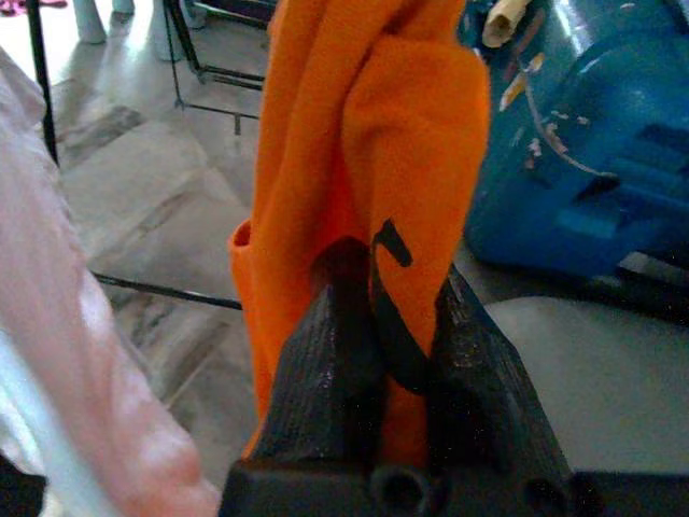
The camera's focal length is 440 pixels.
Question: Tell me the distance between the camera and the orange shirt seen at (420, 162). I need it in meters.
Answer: 0.058

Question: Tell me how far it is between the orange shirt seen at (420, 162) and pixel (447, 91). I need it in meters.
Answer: 0.010

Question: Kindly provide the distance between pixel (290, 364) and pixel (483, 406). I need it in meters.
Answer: 0.026

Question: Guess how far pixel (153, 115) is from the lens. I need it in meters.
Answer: 1.182

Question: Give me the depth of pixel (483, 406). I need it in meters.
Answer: 0.056

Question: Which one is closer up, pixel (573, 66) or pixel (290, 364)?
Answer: pixel (290, 364)

